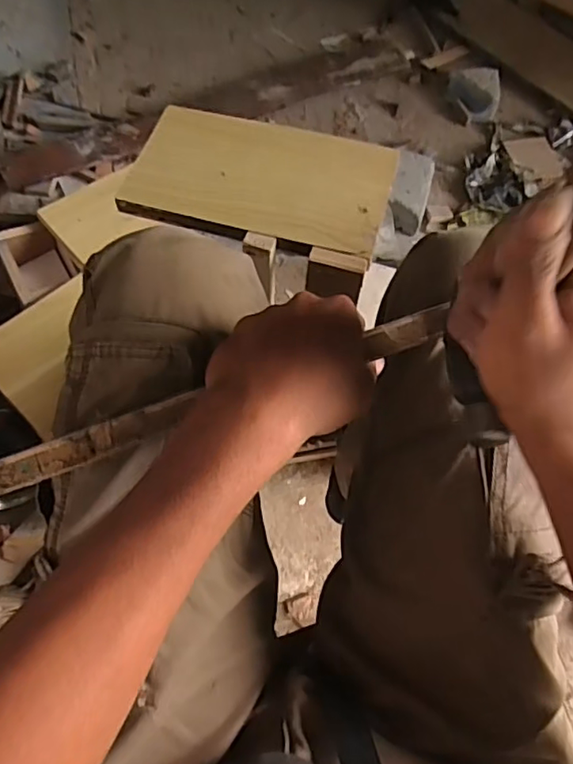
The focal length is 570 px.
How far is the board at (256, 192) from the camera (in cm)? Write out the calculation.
Endpoints: (140, 151), (387, 208)
Real span ≈ 24.9 cm
Span in the image = √((387 - 140)² + (208 - 151)²) = 253 px
Distance from the camera = focal length × real span / span in the image = 570 × 24.9 / 253 = 56.1 cm
